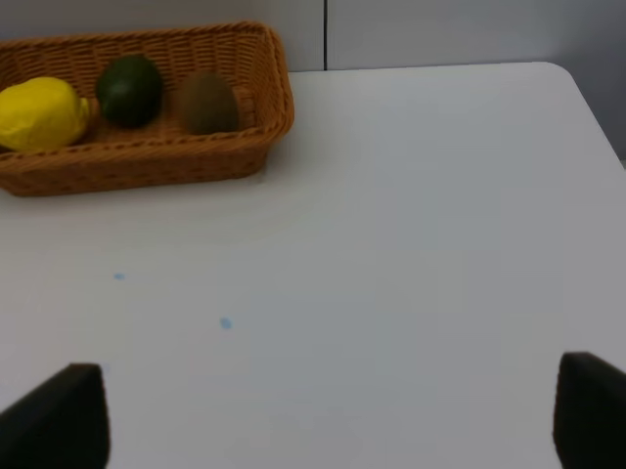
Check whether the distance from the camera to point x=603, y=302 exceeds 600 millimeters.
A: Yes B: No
B
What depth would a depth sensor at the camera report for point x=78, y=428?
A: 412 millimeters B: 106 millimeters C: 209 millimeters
B
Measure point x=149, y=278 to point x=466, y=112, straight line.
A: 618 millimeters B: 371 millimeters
B
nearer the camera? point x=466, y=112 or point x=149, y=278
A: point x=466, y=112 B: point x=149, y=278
B
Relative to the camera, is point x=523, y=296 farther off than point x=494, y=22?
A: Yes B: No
B
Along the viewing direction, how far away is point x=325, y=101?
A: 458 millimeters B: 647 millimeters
B
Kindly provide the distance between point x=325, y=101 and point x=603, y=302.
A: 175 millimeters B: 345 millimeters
B
